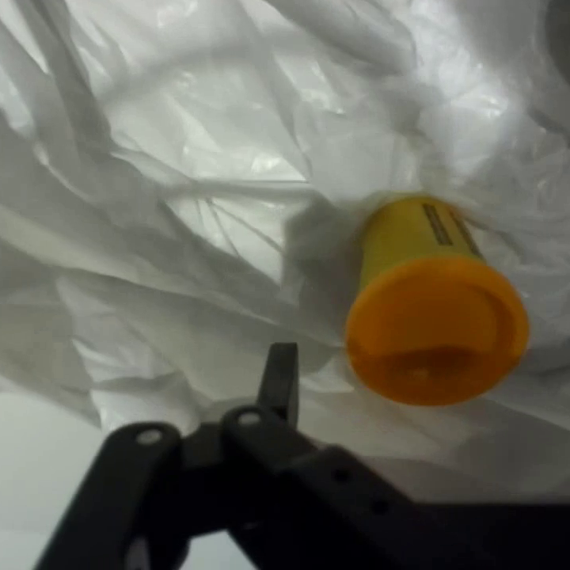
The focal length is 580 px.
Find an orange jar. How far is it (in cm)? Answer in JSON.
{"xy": [435, 305], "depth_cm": 15.8}
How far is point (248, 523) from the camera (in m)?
0.116
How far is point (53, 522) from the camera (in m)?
0.309
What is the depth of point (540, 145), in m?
0.182
